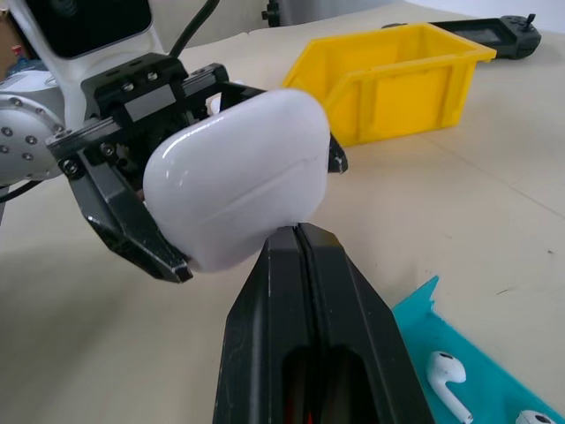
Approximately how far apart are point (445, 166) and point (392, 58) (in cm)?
17.2

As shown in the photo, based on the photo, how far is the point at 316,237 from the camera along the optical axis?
0.082m

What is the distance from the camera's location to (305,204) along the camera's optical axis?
0.100m

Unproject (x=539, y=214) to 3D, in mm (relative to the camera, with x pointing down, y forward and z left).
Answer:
(2, 262, -200)

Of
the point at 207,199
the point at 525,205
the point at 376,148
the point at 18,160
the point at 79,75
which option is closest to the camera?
the point at 207,199

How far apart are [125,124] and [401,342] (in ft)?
0.402

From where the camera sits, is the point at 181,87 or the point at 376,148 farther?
the point at 376,148

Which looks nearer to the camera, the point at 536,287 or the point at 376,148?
the point at 536,287

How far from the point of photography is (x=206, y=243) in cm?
9.4

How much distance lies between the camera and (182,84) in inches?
5.84

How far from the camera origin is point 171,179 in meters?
0.081

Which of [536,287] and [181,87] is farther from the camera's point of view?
[536,287]

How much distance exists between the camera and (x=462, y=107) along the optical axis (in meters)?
0.344

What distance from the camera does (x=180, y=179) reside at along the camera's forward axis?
3.18 inches

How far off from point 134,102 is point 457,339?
0.198 meters

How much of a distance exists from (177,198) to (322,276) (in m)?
0.039

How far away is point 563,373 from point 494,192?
15.3cm

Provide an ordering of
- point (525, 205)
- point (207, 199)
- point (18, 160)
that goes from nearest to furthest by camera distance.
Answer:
point (207, 199), point (18, 160), point (525, 205)

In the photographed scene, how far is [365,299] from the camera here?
0.218 ft

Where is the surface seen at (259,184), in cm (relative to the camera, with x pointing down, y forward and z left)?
(-0.7, 9.1, 0.5)

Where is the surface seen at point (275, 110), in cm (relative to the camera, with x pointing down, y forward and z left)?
(-2.6, 9.0, 0.0)

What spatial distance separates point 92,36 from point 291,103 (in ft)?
0.294

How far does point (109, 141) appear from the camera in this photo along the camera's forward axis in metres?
0.132
